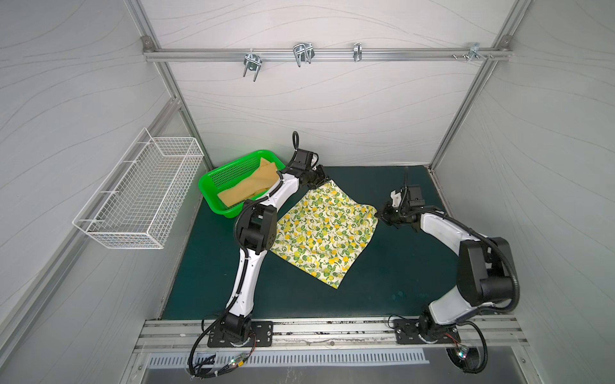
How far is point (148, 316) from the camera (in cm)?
78.6
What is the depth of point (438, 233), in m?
0.61
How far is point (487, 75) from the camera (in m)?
0.89
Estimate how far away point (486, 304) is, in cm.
50.3
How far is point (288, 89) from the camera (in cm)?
94.3
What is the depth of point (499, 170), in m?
0.85
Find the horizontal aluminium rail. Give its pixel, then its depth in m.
(319, 55), 0.819 m
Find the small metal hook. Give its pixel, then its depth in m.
(357, 55), 0.800 m
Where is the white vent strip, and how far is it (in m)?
(156, 361), 0.708 m
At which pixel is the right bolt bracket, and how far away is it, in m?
(474, 51), 0.786 m
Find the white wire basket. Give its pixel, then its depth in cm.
(140, 201), 70.2 cm
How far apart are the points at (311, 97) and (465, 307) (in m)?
0.85
